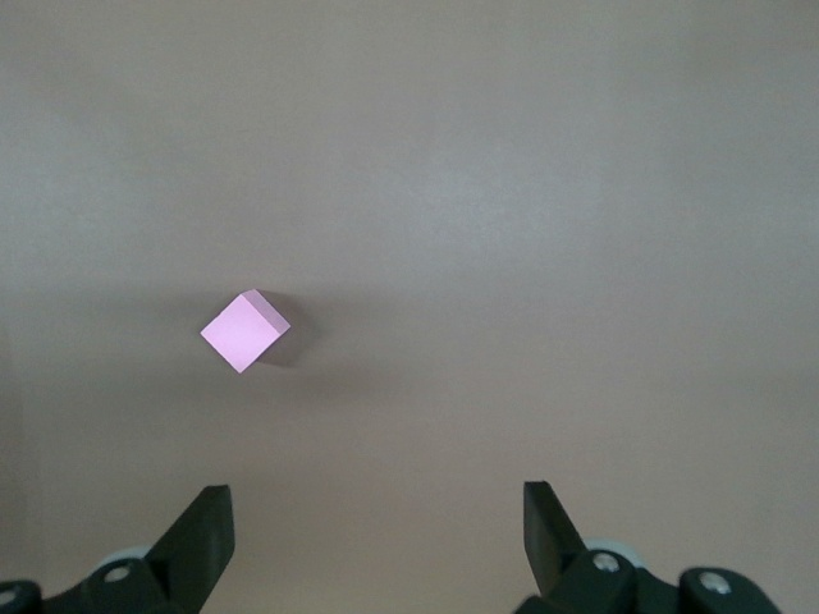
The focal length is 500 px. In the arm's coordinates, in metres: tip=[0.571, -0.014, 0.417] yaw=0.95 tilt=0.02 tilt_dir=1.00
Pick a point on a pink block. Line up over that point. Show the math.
Pink block: pixel (246, 329)
Spot straight below the gripper: (394, 319)
Offset right in the picture ~ -0.154 m
Offset up in the picture ~ 0.000 m
Picture right, in the arm's axes = (cos(yaw), sin(yaw)) = (cos(0.95), sin(0.95)) = (0.582, 0.813)
Picture up, in the arm's axes = (-sin(yaw), cos(yaw)) = (-0.813, 0.582)
Move = offset right * picture right + offset up * picture up = -0.154 * (0.582, 0.813) + 0.000 * (-0.813, 0.582) = (-0.090, -0.125) m
New position = tip + move = (0.571, -0.014) + (-0.090, -0.125) = (0.481, -0.139) m
Length of the move = sqrt((-0.090)**2 + (-0.125)**2) = 0.154 m
Lined up before the move (within 0.02 m)? 0.154 >= 0.02, so no
